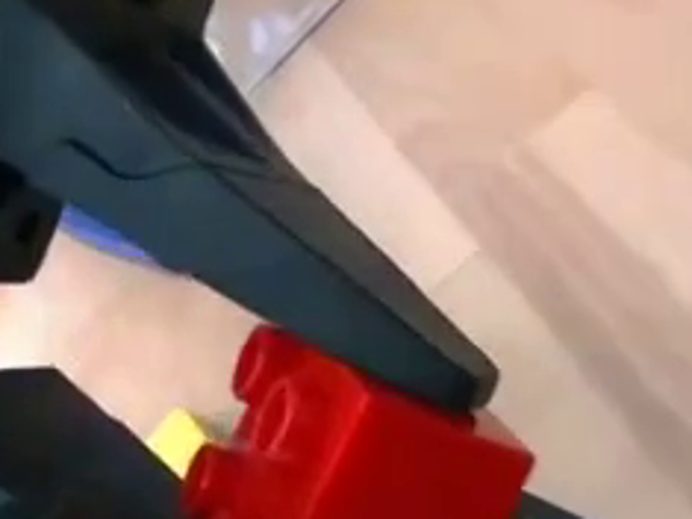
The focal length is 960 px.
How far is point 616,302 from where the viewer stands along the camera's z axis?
224 millimetres

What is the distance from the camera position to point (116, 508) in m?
0.112

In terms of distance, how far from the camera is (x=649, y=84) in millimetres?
254

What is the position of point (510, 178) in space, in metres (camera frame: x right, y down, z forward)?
(0.042, -0.020, 0.264)

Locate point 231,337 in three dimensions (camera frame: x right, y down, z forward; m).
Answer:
(-0.037, 0.025, 0.297)

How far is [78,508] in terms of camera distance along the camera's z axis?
4.22 inches

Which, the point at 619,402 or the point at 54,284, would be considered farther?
the point at 54,284

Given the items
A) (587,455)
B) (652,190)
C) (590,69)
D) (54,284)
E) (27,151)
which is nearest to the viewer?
(27,151)

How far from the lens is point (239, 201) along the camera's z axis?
0.317 ft

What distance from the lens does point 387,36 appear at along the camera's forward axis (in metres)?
0.334

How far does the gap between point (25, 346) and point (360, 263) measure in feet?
0.995

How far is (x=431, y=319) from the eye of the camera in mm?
100

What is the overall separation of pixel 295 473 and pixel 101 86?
4.5cm

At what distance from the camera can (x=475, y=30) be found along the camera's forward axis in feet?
1.009

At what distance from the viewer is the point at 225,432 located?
27.4 cm

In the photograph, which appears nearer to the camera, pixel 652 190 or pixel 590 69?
pixel 652 190

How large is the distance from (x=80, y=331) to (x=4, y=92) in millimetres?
264

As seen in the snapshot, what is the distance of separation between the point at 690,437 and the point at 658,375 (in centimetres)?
1.6

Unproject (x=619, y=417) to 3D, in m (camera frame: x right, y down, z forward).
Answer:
(0.056, 0.033, 0.208)

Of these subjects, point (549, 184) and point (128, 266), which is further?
point (128, 266)

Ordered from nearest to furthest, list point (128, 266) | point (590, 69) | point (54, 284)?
point (590, 69) < point (128, 266) < point (54, 284)

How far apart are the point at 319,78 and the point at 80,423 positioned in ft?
0.752

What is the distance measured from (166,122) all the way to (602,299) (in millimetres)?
149
